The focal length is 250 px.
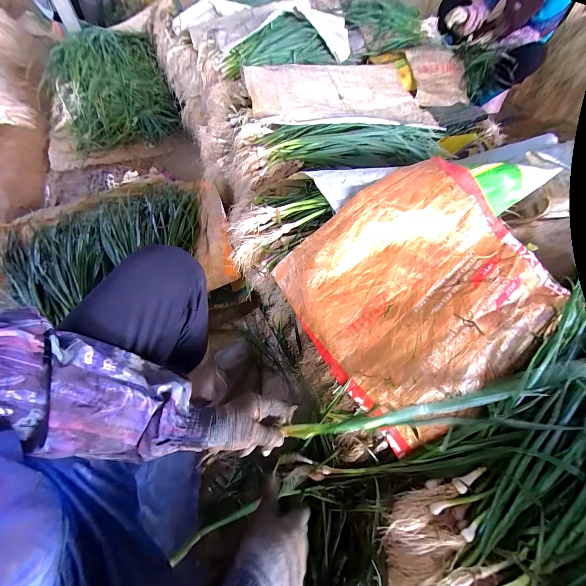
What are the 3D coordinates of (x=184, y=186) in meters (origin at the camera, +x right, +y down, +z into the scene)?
(-0.468, -0.458, 1.086)

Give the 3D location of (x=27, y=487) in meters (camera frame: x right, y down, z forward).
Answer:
(-0.211, 0.155, 0.201)

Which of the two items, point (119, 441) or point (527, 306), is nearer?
point (119, 441)

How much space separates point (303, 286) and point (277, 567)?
0.38 m

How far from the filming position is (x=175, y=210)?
3.101 ft

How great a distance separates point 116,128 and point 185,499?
173.0cm

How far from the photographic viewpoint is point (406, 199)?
53.8cm

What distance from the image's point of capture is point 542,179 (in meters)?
0.65

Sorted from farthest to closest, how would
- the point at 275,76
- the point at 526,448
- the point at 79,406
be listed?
1. the point at 275,76
2. the point at 526,448
3. the point at 79,406

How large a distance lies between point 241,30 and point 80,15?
122.4 cm

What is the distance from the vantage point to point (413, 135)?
0.82 m

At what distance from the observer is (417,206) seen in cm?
54.2

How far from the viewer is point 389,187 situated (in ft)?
1.77

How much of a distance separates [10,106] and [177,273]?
1914 mm

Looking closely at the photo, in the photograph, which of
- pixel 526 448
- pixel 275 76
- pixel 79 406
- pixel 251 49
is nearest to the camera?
pixel 79 406

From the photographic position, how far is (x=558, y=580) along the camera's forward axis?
323 mm

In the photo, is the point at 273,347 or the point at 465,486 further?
the point at 273,347

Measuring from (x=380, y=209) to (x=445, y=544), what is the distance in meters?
0.54

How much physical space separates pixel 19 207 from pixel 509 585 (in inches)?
69.18

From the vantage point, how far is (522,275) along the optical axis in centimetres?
56.1

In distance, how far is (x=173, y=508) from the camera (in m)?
0.45

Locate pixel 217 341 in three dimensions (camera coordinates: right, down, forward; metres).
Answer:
(-0.229, 0.146, 0.766)
